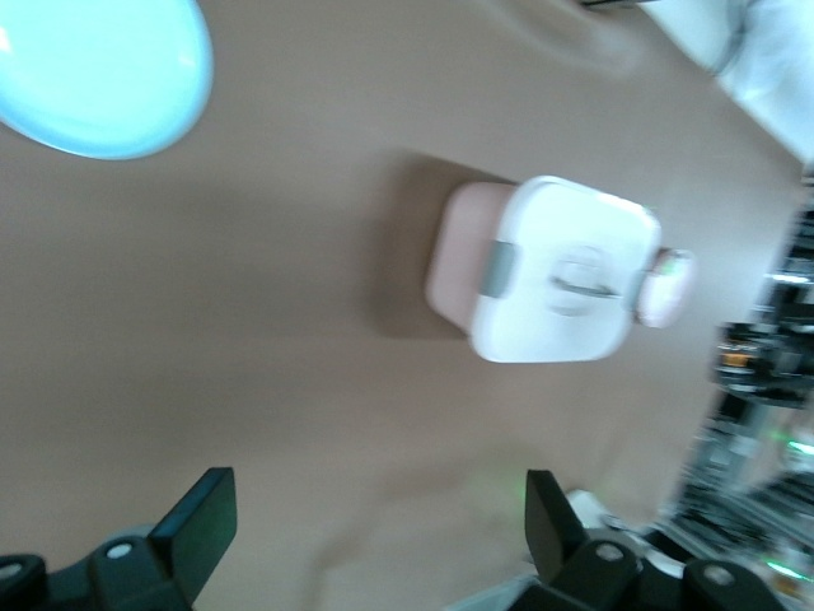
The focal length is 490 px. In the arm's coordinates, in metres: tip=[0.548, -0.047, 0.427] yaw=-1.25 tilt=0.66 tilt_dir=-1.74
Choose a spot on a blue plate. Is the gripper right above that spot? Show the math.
Blue plate: at (106, 79)
Spot straight below the gripper: (157, 246)
Error right in the image: about -0.012 m
Error up in the image: about 0.153 m
Image right, in the arm's axes = (cos(yaw), sin(yaw)) = (cos(-1.25), sin(-1.25)) = (0.315, -0.949)
Image up, in the arm's axes = (-sin(yaw), cos(yaw)) = (0.949, 0.315)
Move = error right * image right + error up * image up = -0.012 * (0.315, -0.949) + 0.153 * (0.949, 0.315) = (0.141, 0.060) m
Goal = tip + move = (0.548, -0.047) + (0.141, 0.060) = (0.689, 0.013) m
Distance to move = sqrt(0.141^2 + 0.060^2) = 0.153 m
Lined up (within 0.02 m)? 0.153 >= 0.02, so no
